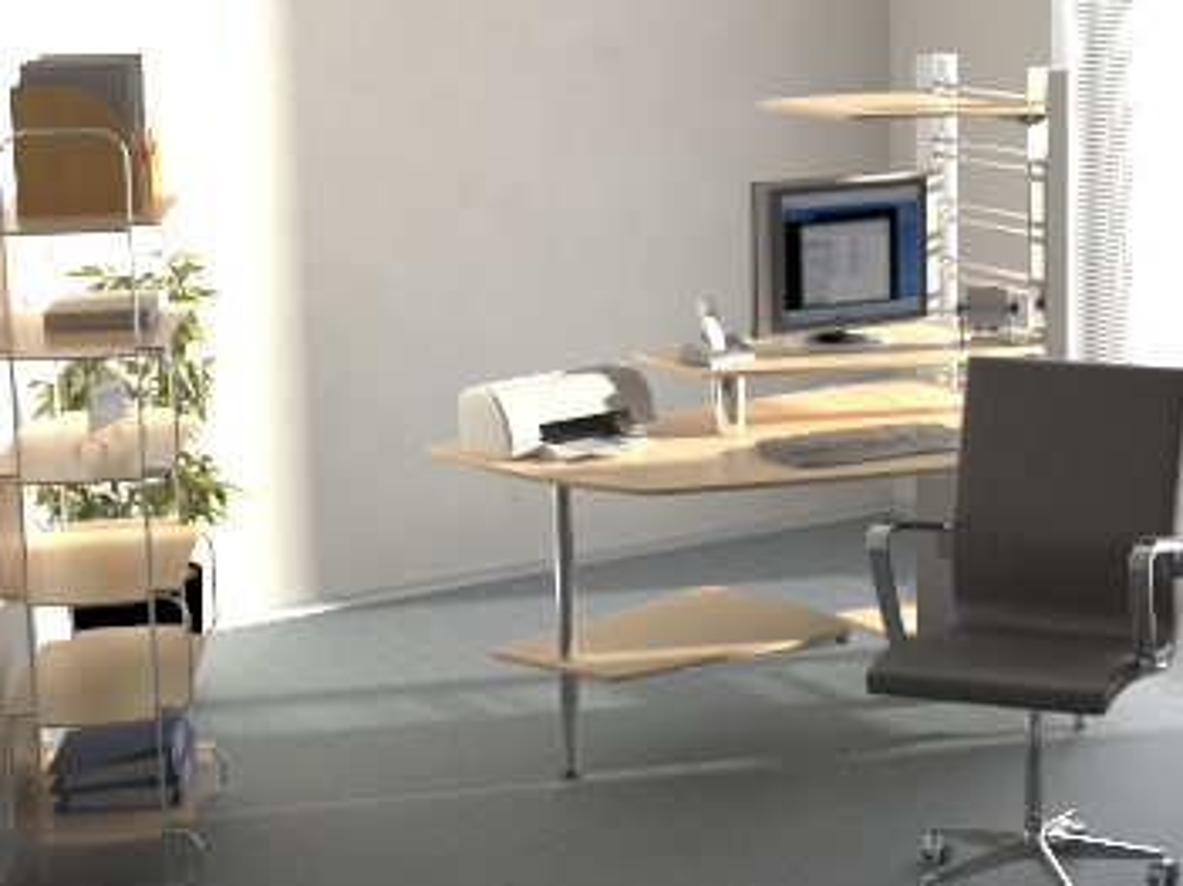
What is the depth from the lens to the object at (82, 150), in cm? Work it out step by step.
Opposite edges: (12, 152), (152, 152)
Physical size across the line of sight ≈ 28.9 cm
Apparent size = 152 − 12 = 140 px
Focal length ≈ 2990 px
Depth = focal length × physical size ÷ apparent size = 2990 × 28.9 ÷ 140 = 617.2 cm
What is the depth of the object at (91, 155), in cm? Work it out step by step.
Opposite edges: (11, 155), (148, 155)
Physical size across the line of sight ≈ 27.7 cm
Apparent size = 148 − 11 = 137 px
Depth = focal length × physical size ÷ apparent size = 2990 × 27.7 ÷ 137 = 604.5 cm
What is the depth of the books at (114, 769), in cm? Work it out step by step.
Opposite edges: (50, 773), (198, 752)
Physical size across the line of sight ≈ 31.9 cm
Apparent size = √((198 − 50)² + (773 − 752)²) = 149 px
Depth = focal length × physical size ÷ apparent size = 2990 × 31.9 ÷ 149 = 640.1 cm
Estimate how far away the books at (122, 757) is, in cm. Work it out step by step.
Opposite edges: (54, 752), (196, 752)
Physical size across the line of sight ≈ 30.2 cm
Apparent size = 196 − 54 = 142 px
Depth = focal length × physical size ÷ apparent size = 2990 × 30.2 ÷ 142 = 635.9 cm
